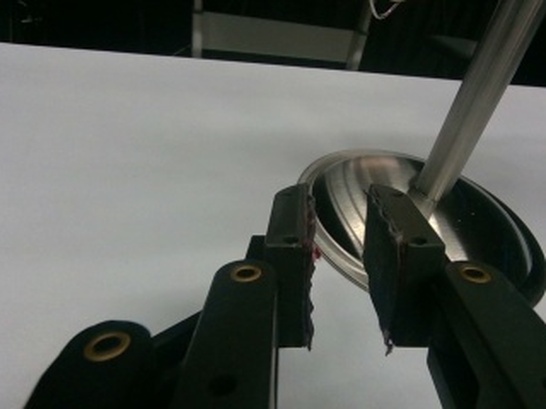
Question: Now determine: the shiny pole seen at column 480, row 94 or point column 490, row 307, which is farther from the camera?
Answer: Of the shiny pole seen at column 480, row 94 and point column 490, row 307, the more distant from the viewpoint is the shiny pole seen at column 480, row 94.

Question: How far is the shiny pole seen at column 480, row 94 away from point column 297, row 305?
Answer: The actual distance between the shiny pole seen at column 480, row 94 and point column 297, row 305 is close to 147 mm.

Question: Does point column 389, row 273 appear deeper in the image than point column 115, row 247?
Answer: No

